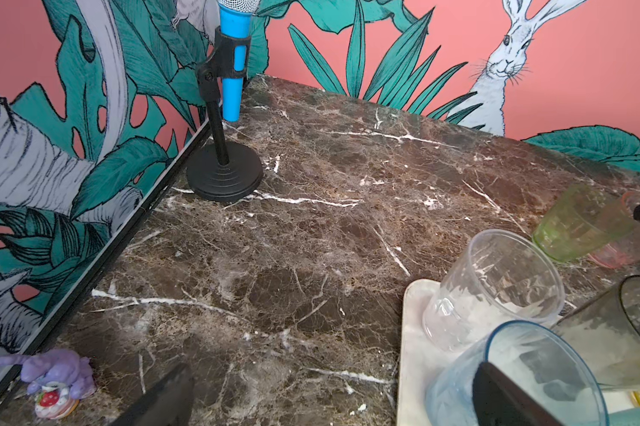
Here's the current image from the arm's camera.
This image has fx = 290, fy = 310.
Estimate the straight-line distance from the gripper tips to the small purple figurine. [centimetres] It's 28.1 centimetres.
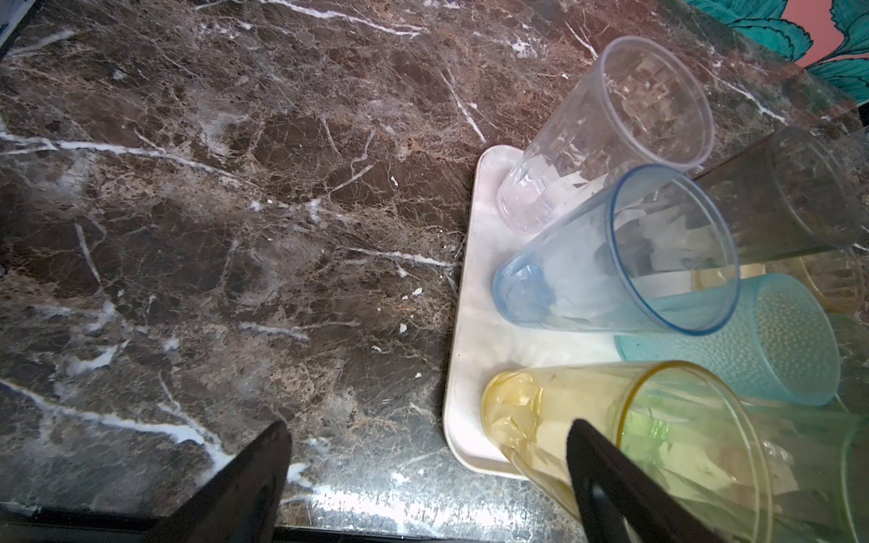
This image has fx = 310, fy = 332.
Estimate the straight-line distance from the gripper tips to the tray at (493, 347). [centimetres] It's 17.8 centimetres.
